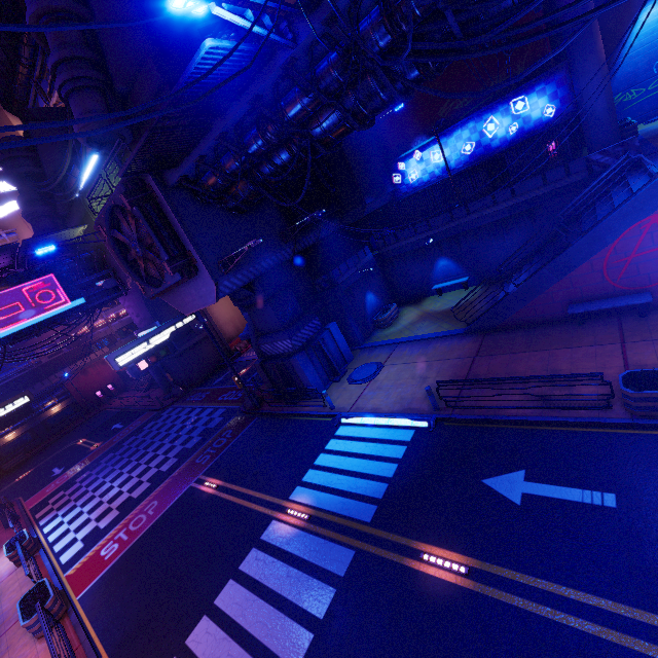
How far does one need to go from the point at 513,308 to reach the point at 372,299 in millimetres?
10129

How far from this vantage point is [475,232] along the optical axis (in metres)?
20.3

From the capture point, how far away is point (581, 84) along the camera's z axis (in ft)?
61.6

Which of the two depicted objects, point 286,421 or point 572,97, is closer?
point 286,421

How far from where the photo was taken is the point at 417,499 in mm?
9875

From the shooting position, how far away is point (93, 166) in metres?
23.1

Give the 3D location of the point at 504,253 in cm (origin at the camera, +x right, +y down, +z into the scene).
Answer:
(1069, -461, 2006)

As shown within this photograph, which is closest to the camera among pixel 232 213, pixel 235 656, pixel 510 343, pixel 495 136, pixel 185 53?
pixel 235 656

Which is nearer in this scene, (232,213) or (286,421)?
(232,213)

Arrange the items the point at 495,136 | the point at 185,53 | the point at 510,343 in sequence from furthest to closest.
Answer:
the point at 495,136, the point at 185,53, the point at 510,343

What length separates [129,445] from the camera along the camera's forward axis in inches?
1028

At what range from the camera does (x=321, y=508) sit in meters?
11.3

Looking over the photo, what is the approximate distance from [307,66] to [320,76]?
0.73 m

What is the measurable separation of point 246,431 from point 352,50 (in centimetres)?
1762

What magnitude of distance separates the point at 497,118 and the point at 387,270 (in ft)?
40.1

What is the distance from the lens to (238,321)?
39.1 metres

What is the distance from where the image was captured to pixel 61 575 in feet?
48.3

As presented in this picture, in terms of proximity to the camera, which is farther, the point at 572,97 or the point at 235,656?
the point at 572,97

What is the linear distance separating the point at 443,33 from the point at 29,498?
1491 inches

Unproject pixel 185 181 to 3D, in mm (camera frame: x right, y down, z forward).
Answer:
(-5654, -5816, 12969)

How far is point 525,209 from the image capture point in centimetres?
1830

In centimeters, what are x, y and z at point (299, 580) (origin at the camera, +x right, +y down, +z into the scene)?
(-83, 709, 928)

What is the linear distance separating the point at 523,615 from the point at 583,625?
0.96 metres
